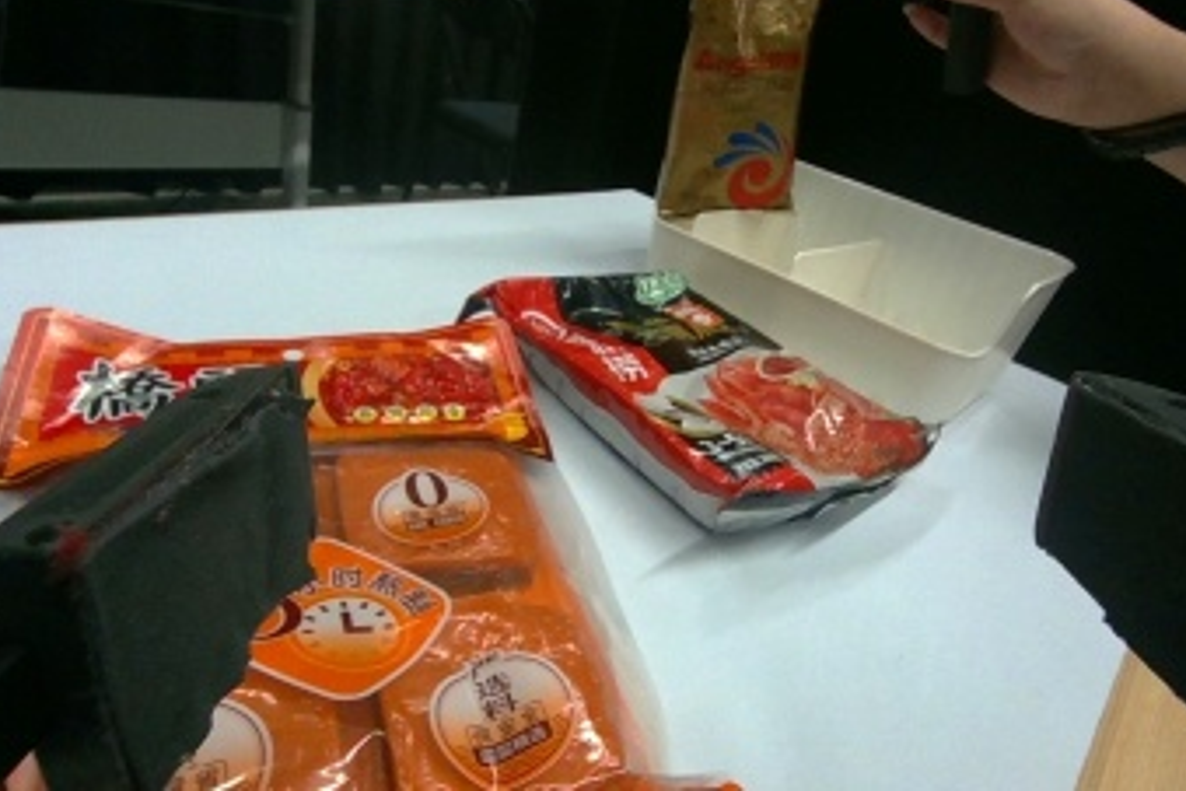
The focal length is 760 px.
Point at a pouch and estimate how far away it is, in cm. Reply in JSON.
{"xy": [739, 99], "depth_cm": 45.9}
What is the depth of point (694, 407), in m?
0.327
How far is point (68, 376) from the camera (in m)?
0.268
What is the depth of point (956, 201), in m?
1.047
